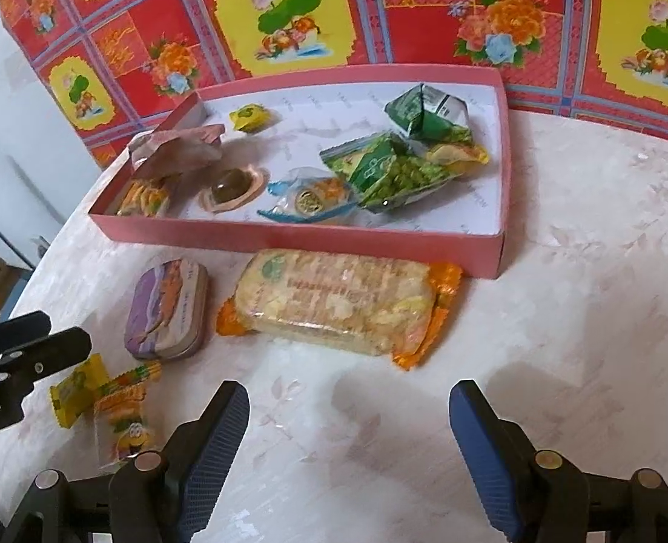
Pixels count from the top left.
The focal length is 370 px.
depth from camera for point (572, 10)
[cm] That's 16.7 centimeters.
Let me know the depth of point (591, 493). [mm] I'd say 56 millimeters.
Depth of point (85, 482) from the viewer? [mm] 62 millimeters or so.
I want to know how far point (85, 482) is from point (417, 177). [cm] About 18.4 centimeters, straight-line.
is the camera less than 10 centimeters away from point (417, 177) no
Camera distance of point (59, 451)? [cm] Roughly 16.2 centimeters.
